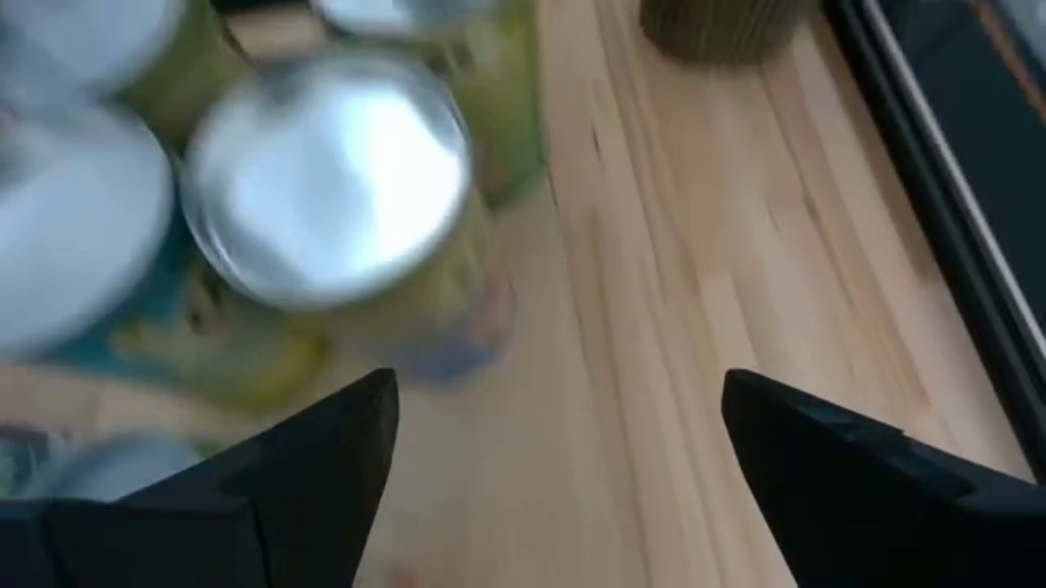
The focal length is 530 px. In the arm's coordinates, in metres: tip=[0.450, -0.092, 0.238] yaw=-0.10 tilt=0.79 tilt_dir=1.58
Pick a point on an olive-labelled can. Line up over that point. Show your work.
Olive-labelled can: pixel (121, 309)
Going straight down, the gripper lands at: (575, 487)
Gap right in the picture ≈ -0.103 m
Gap up in the picture ≈ 0.019 m
Picture right, in the arm's axes = (cos(yaw), sin(yaw)) = (cos(-0.10), sin(-0.10)) = (0.995, -0.100)
Picture up, in the arm's axes = (-sin(yaw), cos(yaw)) = (0.100, 0.995)
Move = gap right × picture right + gap up × picture up = -0.103 × (0.995, -0.100) + 0.019 × (0.100, 0.995) = (-0.101, 0.029) m
Target = tip + move = (0.450, -0.092) + (-0.101, 0.029) = (0.349, -0.063) m
Length of the move = √((-0.101)² + 0.029²) = 0.105 m
Lined up already (within 0.02 m)? 0.105 ≥ 0.02, so no
